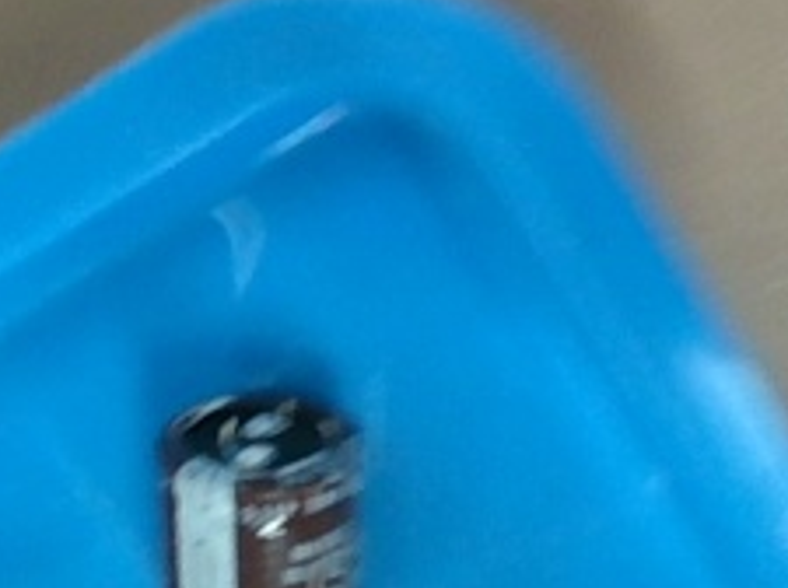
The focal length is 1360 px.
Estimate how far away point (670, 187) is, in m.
0.204
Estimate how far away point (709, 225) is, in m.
0.206
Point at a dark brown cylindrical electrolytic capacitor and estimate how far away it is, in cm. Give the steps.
Pixel: (260, 470)
Edges: (173, 572), (355, 572)
Span in pixels = 355 - 173 = 182 px
Physical span ≈ 2.8 cm
Distance from the camera = focal length * physical span / span in pixels = 1360 * 2.8 / 182 = 20.9 cm
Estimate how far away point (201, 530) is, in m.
0.206
